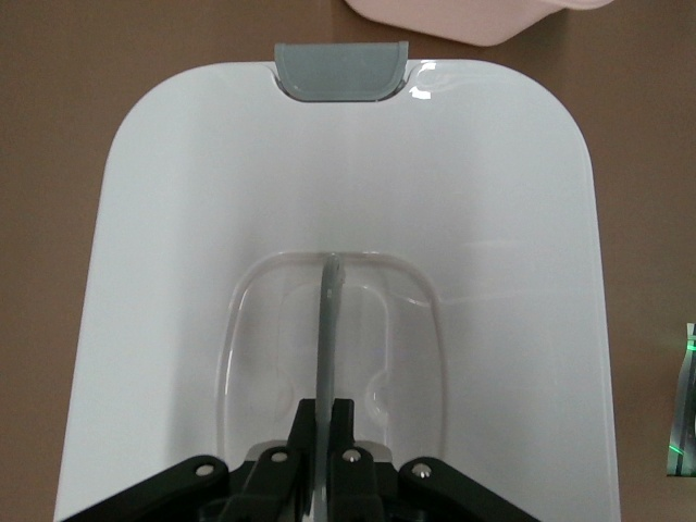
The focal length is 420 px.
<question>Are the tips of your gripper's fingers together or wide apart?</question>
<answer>Together</answer>
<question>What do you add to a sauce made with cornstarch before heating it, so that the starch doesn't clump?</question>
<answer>Cold water, mixed into a slurry</answer>
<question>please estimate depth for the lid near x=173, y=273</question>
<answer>~18.9 cm.</answer>
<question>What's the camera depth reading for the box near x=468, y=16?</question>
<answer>~36.2 cm.</answer>
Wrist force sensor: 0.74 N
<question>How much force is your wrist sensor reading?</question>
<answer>0.74 N</answer>
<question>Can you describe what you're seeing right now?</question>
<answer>A black gripper is over a large glossy white object with a grey tab and a clear, rounded plastic shape in the middle, on a brown surface with part of a pink item at the top and a shiny strip at the right edge.</answer>
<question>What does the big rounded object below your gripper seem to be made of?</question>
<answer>Smooth, shiny plastic</answer>
